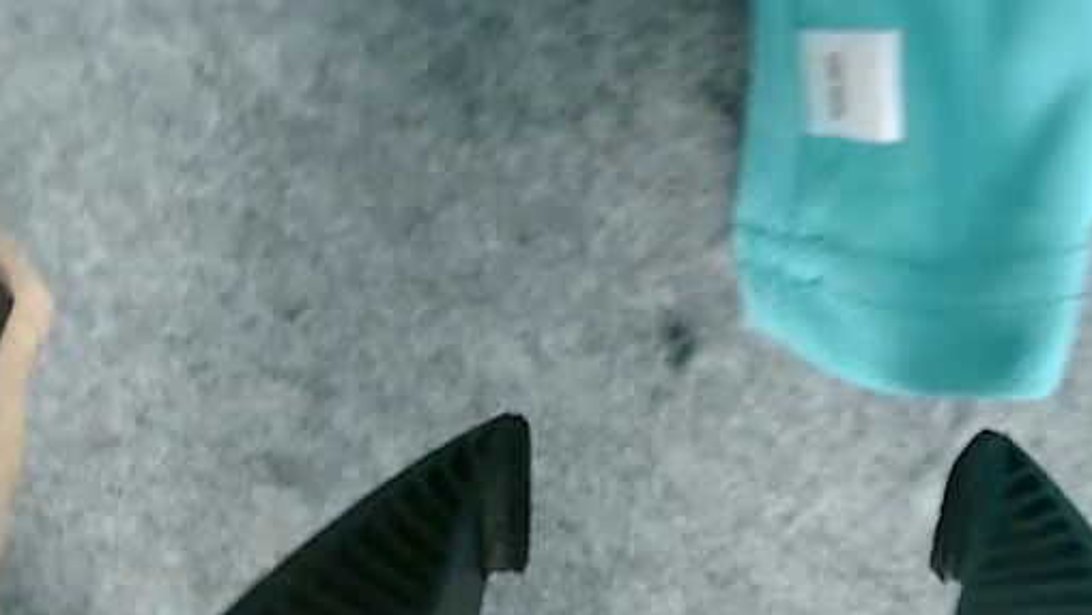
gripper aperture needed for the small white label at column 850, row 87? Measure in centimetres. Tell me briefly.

Something like 1.6 centimetres.

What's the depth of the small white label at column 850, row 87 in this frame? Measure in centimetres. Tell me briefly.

Approximately 15.5 centimetres.

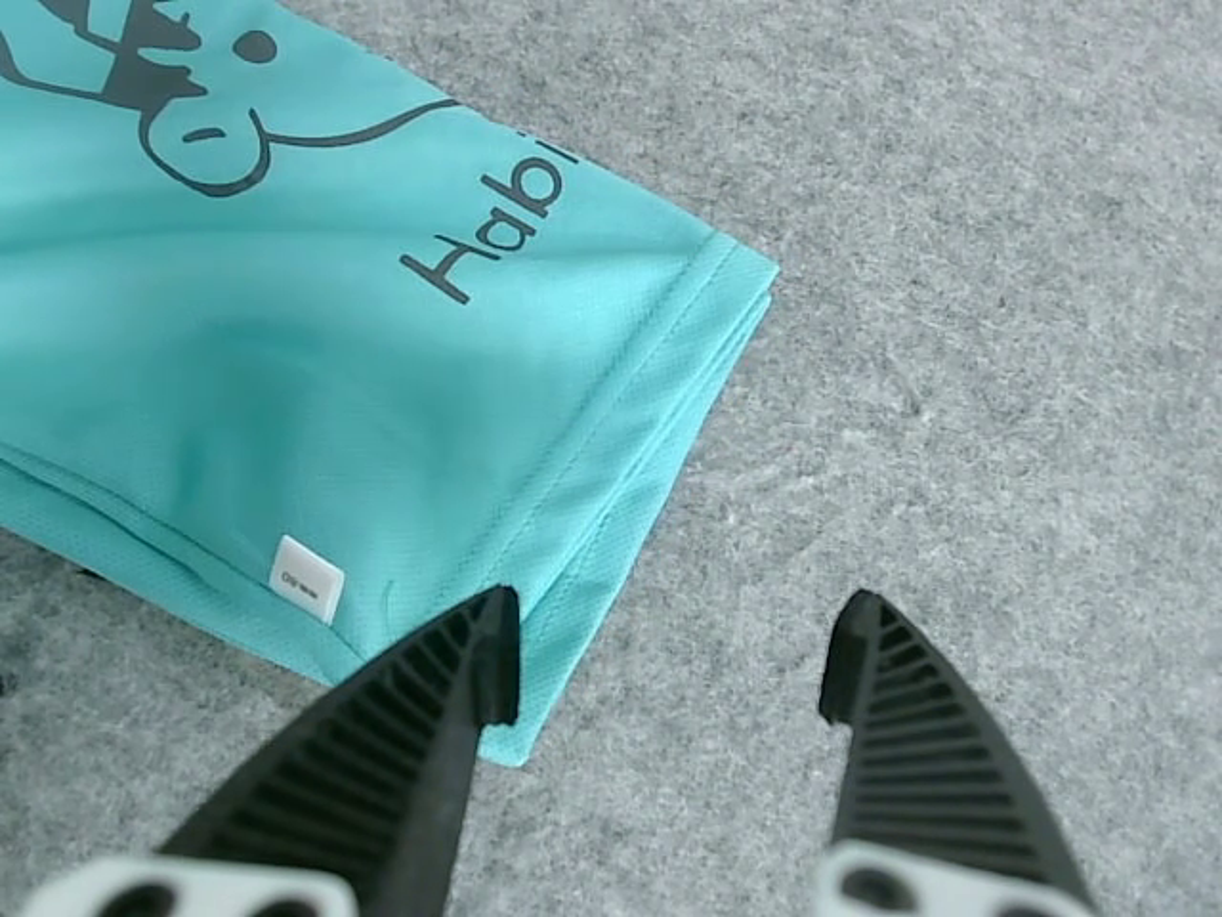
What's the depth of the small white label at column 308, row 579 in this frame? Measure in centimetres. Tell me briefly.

Approximately 18.6 centimetres.

